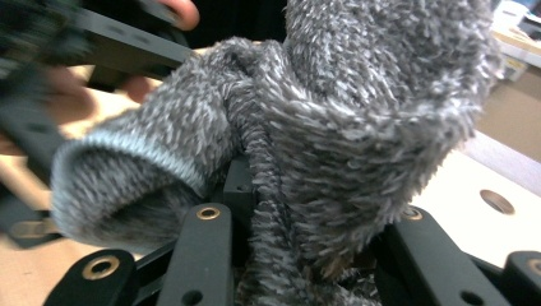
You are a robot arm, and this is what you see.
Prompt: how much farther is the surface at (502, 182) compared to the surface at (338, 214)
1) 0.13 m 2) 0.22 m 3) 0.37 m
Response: 3)

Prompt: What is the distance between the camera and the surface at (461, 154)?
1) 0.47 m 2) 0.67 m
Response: 1)

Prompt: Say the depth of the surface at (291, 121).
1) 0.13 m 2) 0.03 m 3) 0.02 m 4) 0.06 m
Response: 4)

